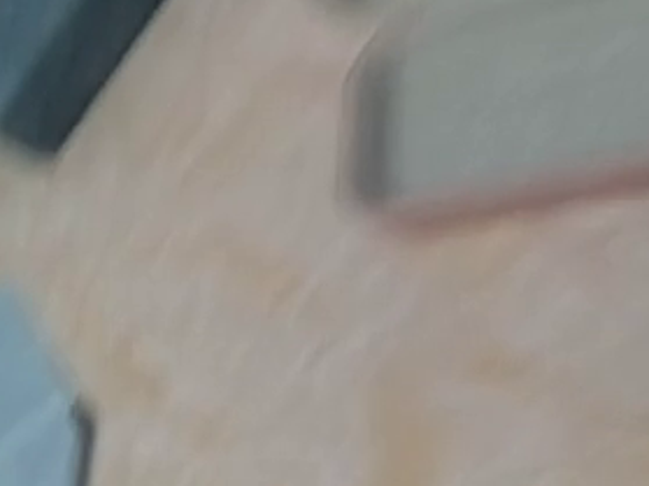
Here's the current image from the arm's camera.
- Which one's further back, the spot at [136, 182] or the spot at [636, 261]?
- The spot at [136, 182]
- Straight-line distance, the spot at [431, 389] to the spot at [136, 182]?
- 15.3 centimeters
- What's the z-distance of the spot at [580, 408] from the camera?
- 28.9 centimeters
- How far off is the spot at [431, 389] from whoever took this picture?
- 31.5 centimeters
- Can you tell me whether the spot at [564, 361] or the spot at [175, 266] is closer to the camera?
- The spot at [564, 361]
